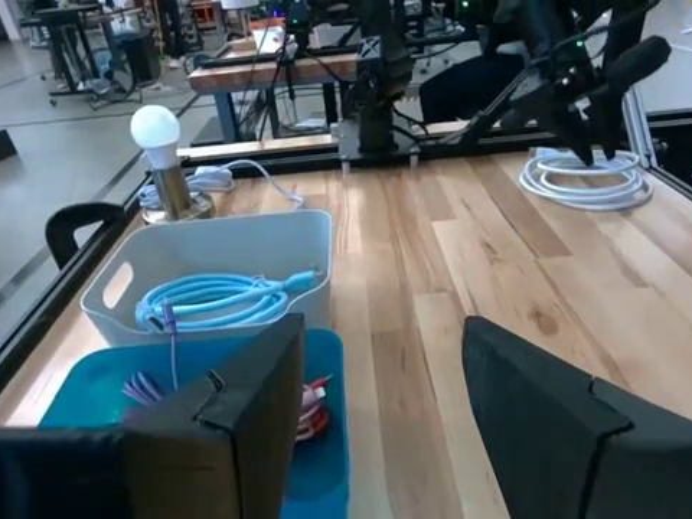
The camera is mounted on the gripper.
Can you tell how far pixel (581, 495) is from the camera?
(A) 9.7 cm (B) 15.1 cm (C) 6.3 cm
C
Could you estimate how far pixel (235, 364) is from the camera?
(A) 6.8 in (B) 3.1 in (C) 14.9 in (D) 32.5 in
B
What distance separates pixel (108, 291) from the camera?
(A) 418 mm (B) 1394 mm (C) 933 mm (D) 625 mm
A
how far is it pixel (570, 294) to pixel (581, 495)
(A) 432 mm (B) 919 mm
A
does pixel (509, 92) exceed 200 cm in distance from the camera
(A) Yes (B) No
B
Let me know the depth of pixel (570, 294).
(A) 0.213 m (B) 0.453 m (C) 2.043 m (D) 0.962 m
B
